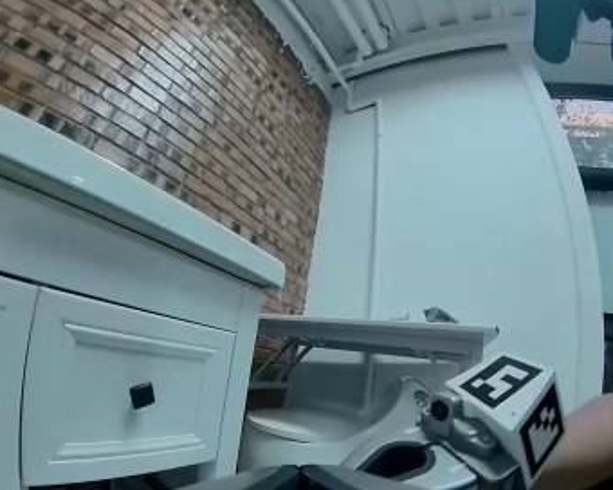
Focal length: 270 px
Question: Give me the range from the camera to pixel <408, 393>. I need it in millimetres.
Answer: Somewhere near 596 mm.

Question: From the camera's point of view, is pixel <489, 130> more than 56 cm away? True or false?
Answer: true

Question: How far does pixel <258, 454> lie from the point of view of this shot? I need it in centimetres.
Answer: The camera is 55.0 cm from pixel <258, 454>.

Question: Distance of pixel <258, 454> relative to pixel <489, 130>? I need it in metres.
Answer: Approximately 1.696 m.

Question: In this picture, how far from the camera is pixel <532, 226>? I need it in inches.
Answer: I'd estimate 38.8 in.

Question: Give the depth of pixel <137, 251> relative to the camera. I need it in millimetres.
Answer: 307 mm from the camera.

